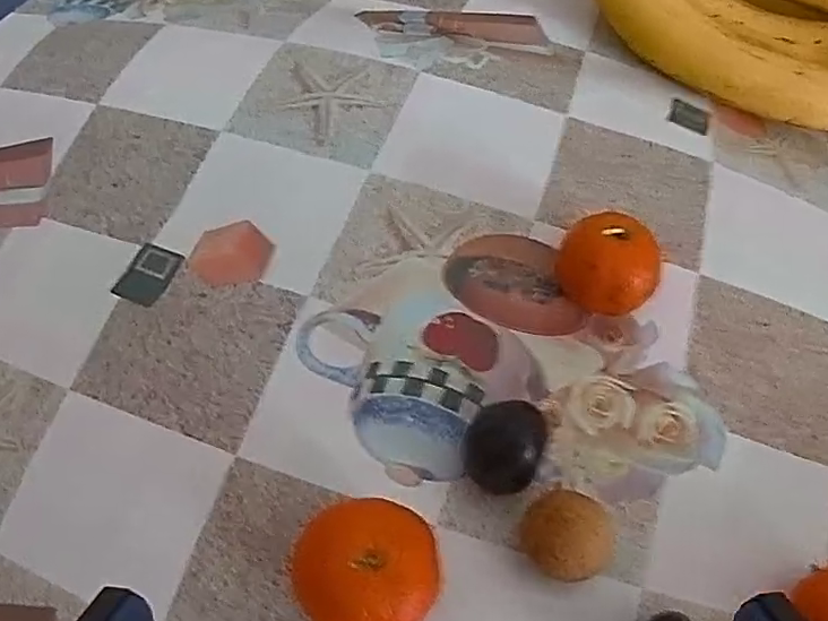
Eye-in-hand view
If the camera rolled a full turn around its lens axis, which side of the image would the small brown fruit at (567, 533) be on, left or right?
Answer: right
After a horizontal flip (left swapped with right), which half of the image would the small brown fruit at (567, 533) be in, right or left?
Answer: left
